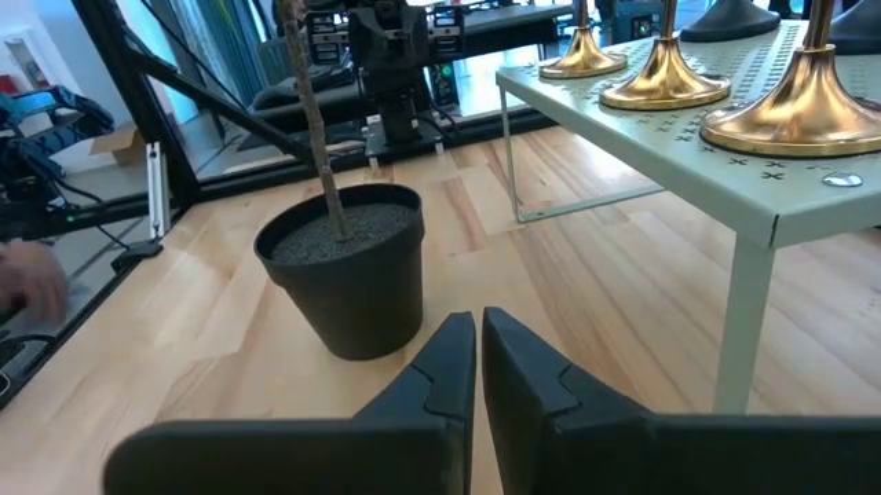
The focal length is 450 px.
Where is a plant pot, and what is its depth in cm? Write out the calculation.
Location: (355, 293)
Edges: (269, 272), (420, 272)
Apparent size = 420 - 269 = 151 px
Real size ~ 10.1 cm
Distance = focal length * real size / apparent size = 450 * 10.1 / 151 = 30.1 cm
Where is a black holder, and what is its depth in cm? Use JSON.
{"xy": [735, 19], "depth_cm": 34.3}
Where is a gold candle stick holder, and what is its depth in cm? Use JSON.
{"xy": [805, 121], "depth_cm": 16.0}
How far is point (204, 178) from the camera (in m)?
0.753
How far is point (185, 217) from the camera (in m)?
0.684
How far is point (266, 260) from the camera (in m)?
0.290
